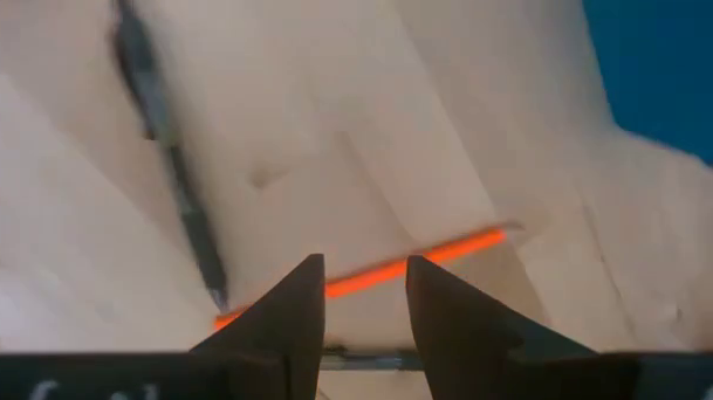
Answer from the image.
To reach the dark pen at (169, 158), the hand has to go left.
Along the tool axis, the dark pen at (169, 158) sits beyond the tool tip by 2.4 inches.
